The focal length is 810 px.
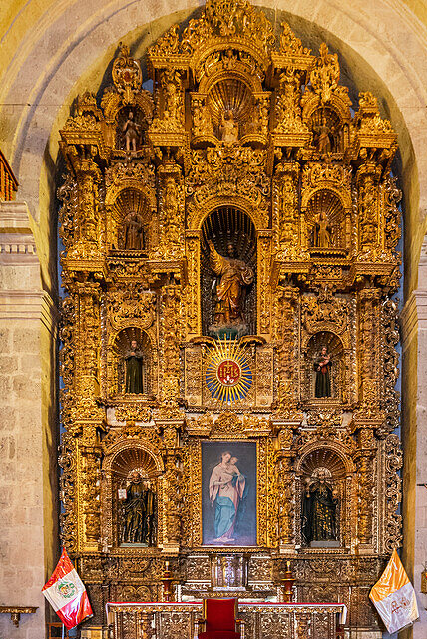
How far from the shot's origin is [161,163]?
13966mm

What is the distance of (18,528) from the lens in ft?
39.8

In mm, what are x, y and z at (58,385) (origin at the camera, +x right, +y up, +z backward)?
(-2635, -1126, -13763)

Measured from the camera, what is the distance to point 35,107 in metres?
13.5

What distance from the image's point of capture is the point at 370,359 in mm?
13275

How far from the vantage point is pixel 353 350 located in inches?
540

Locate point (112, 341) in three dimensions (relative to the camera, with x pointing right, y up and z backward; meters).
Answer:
(-1.74, -0.38, -13.92)

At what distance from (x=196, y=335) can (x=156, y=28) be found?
537 cm

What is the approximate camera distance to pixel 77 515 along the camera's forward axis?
12923 millimetres

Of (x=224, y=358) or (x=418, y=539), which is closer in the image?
(x=418, y=539)

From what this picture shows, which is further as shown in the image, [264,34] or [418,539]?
[264,34]

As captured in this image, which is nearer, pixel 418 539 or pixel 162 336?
pixel 418 539

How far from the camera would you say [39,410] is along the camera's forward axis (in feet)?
40.7

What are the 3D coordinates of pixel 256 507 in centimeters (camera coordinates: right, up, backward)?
(72, -313, -1325)

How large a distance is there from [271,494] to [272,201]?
501 centimetres

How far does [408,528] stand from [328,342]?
3491mm

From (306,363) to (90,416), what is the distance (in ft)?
12.4

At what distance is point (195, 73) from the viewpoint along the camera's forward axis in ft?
46.2

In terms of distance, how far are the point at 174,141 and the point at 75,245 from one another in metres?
2.41

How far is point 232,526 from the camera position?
13.2m

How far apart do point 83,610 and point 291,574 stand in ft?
10.5
